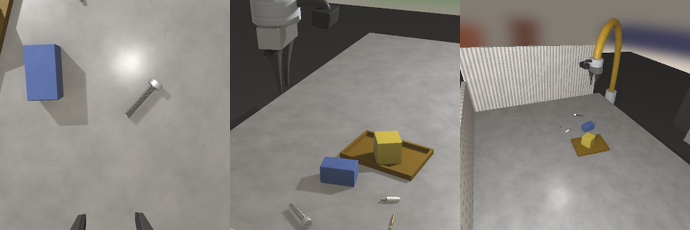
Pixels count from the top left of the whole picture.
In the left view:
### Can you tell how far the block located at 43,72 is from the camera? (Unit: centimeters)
Somewhere near 29.6 centimeters.

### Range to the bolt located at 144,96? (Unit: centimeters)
33.4 centimeters.

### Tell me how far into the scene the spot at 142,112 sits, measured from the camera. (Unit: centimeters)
Its depth is about 35.1 centimeters.

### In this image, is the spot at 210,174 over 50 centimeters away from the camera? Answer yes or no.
no

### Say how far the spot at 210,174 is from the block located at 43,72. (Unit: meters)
Around 0.284 meters.

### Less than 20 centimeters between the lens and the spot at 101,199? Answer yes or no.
no

